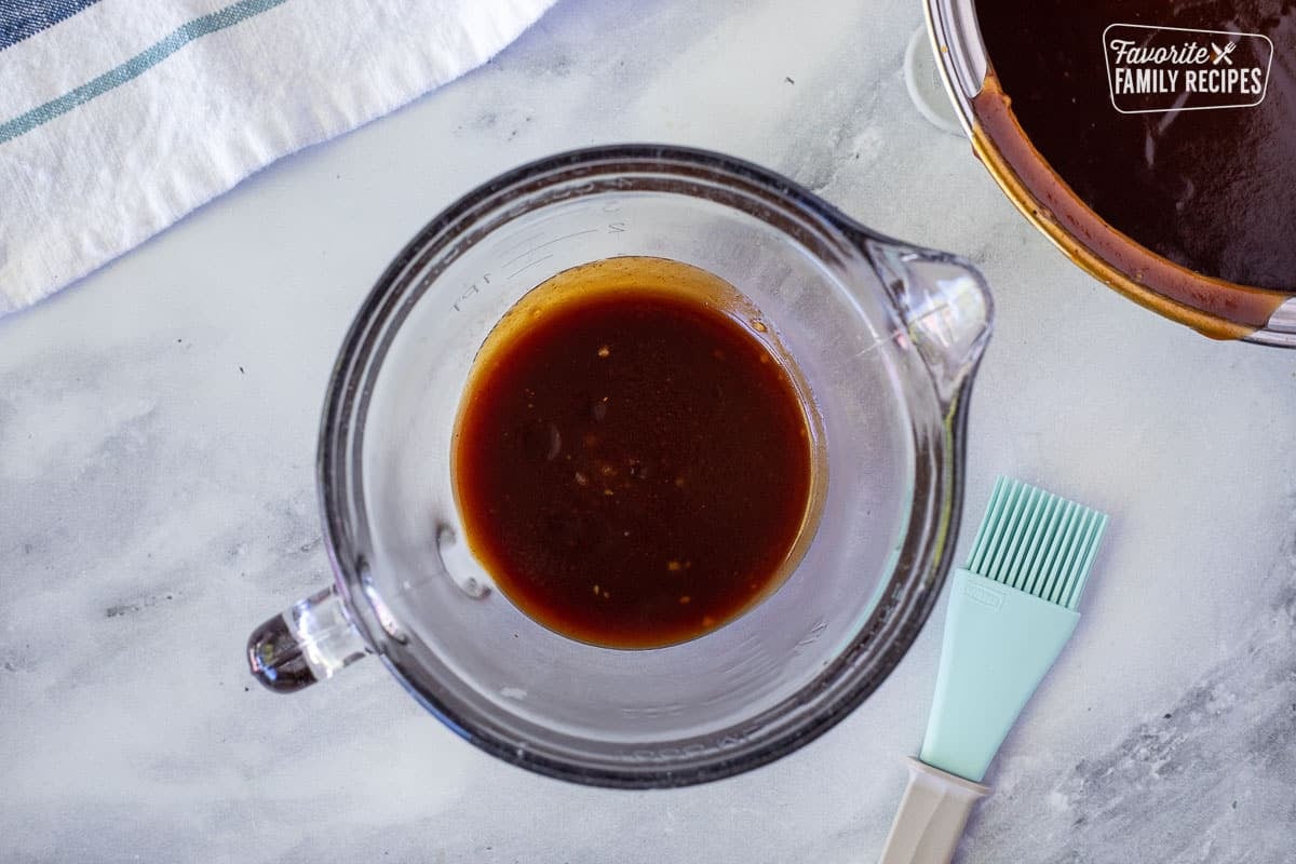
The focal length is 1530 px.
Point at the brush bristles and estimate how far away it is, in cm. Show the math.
Location: (1037, 541)
Endpoints: (981, 520), (1091, 564)
Apparent size = √((1091 - 981)² + (564 - 520)²) = 118 px
Actual size ≈ 3.9 cm
Depth = focal length × actual size / apparent size = 1530 × 3.9 / 118 = 50.6 cm
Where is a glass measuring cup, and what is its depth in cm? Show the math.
Location: (740, 669)
Endpoints: (253, 669), (989, 300)
Apparent size = √((989 - 253)² + (669 - 300)²) = 823 px
Actual size ≈ 24.2 cm
Depth = focal length × actual size / apparent size = 1530 × 24.2 / 823 = 45.0 cm
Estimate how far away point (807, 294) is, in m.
0.47
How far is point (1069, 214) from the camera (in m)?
0.45
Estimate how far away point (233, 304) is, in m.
0.51
